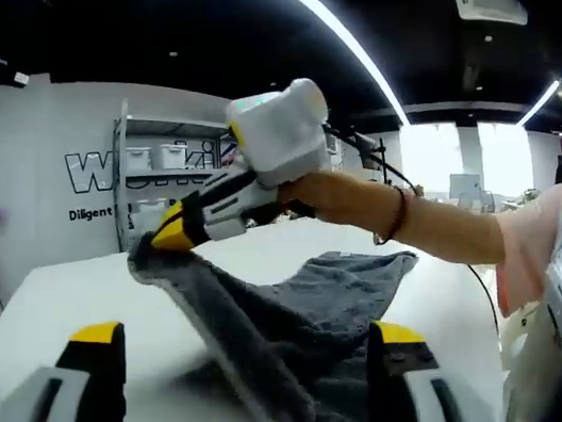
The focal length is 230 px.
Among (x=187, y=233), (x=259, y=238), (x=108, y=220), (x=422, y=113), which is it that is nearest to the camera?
(x=187, y=233)

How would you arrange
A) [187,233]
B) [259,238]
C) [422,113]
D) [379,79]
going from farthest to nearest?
[422,113] > [379,79] > [259,238] > [187,233]

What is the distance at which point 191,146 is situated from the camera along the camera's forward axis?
8.890ft

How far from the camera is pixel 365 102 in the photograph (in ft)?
14.011

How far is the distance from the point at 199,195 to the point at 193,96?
3268mm

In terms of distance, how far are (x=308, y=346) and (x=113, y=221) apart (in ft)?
8.096

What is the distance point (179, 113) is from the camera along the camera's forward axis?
2587 millimetres

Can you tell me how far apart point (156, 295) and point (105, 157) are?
228.0 cm

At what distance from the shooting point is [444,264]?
509 mm

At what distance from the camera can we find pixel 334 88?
369.3cm

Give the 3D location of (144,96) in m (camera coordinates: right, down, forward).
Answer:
(-1.690, -1.505, 2.199)

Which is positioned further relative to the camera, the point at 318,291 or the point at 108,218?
the point at 108,218

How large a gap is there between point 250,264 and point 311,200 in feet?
1.678

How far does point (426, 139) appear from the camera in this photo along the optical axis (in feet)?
15.101

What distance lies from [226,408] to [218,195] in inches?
8.84

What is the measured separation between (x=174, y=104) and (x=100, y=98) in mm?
1035

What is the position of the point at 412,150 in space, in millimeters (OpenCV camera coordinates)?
(3382, -1556, 4876)

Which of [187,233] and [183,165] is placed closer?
[187,233]

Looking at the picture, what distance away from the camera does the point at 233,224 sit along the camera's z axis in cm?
18.6

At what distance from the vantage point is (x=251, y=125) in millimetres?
160

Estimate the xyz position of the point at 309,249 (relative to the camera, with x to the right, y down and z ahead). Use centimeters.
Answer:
(10.5, 14.2, 81.7)

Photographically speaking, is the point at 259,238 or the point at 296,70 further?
the point at 296,70

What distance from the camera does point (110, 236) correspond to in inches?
73.64
